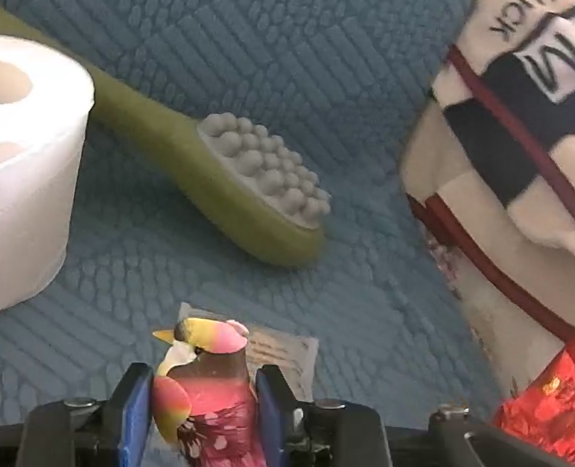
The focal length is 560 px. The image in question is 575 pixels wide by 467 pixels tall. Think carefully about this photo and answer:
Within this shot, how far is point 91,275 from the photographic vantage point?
0.292 m

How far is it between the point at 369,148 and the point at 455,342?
0.167 meters

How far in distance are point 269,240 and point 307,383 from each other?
0.273ft

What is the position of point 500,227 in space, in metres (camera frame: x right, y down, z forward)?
(0.151, -0.005, 0.379)

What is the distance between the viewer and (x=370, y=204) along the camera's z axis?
1.436ft

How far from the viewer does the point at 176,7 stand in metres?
0.317

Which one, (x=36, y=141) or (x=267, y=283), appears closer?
(x=36, y=141)

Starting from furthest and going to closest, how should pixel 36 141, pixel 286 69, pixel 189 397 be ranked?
pixel 286 69, pixel 36 141, pixel 189 397

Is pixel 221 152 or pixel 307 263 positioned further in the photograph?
pixel 307 263

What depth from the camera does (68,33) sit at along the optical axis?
0.297 meters

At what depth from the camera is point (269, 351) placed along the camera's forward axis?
29.2 cm

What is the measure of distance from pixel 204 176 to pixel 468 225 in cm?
20.6

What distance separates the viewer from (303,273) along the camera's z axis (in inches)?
14.24

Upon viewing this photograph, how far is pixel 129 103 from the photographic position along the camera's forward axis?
29.4 centimetres

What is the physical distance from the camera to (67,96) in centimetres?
22.7

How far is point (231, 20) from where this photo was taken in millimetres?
336

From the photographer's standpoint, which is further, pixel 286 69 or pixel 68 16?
pixel 286 69

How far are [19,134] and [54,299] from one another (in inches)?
4.12

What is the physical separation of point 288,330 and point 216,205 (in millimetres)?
83

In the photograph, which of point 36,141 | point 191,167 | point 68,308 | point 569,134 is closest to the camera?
point 36,141

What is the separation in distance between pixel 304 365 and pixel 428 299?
13.7 centimetres

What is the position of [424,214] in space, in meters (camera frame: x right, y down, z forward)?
(0.110, -0.015, 0.442)

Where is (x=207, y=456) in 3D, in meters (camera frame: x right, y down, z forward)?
(-0.019, 0.056, 0.132)
